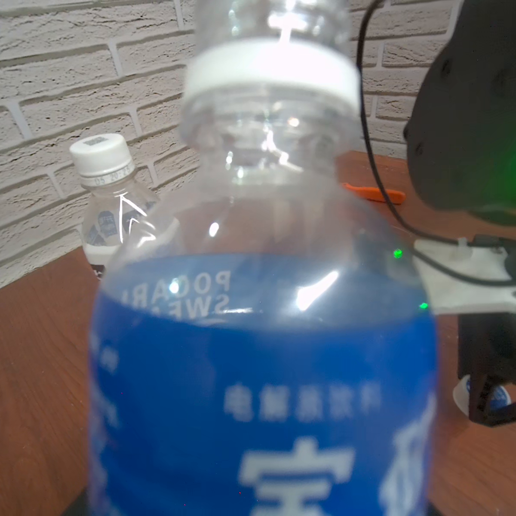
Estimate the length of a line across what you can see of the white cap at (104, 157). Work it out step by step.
Physical size: about 3.0 cm
Opposite edges: (76, 168), (128, 149)
Size in pixels = sqrt((128 - 76)^2 + (168 - 149)^2) = 55 px
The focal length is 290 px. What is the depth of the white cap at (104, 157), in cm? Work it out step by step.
Distance = focal length * physical size / size in pixels = 290 * 3.0 / 55 = 15.8 cm
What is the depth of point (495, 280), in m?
0.132
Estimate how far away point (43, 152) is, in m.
0.468
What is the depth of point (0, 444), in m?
0.271
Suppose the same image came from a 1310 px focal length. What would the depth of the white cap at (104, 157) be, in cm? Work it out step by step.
Distance = focal length * physical size / size in pixels = 1310 * 3.0 / 55 = 71.5 cm
